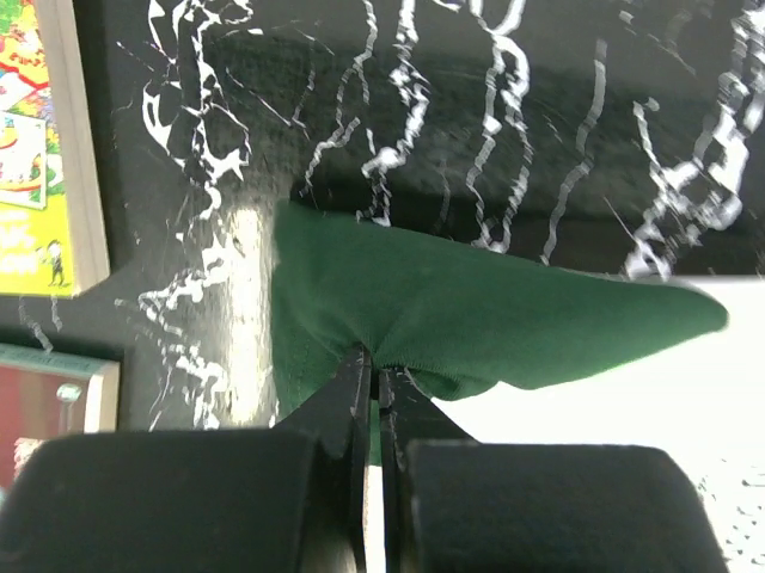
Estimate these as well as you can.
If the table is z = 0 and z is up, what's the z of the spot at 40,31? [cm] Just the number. 2.7
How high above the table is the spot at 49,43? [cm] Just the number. 2.3
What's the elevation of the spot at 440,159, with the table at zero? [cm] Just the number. 0.0
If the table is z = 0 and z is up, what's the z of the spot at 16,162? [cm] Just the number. 2.8
